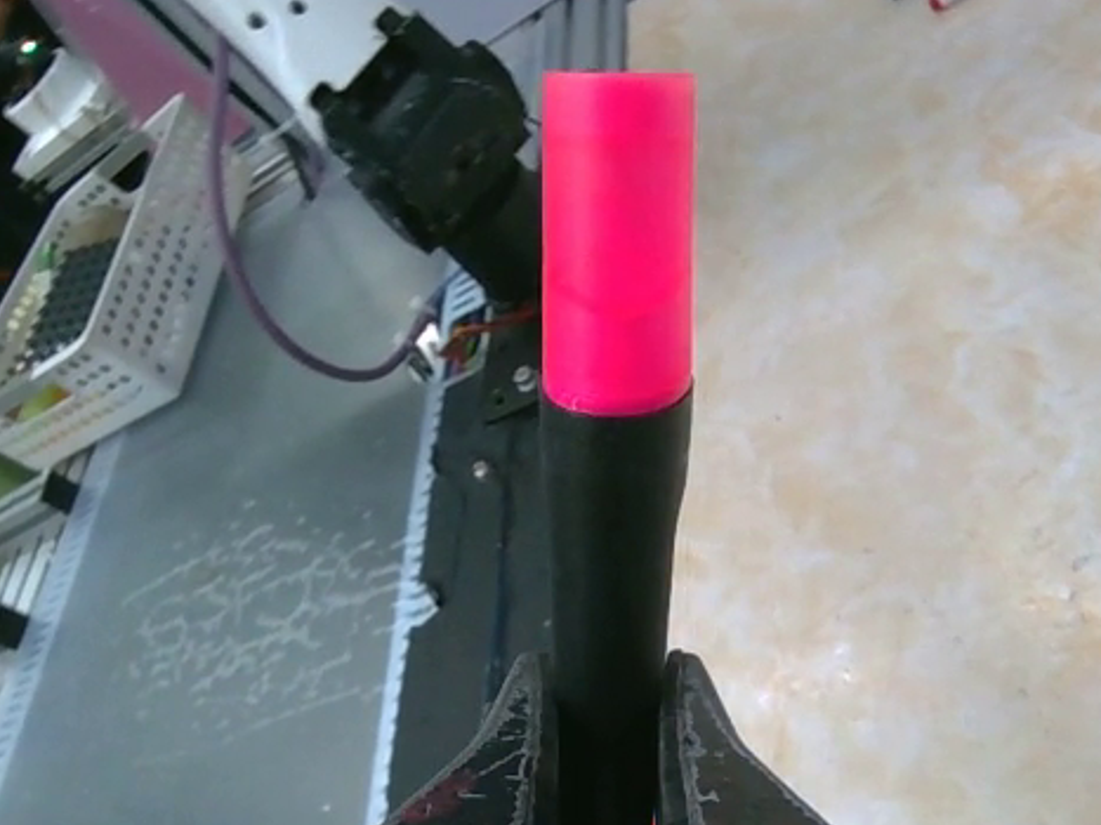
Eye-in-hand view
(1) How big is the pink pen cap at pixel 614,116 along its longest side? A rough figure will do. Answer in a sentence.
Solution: In the real world, the longest dimension of the pink pen cap at pixel 614,116 is about 3 centimeters.
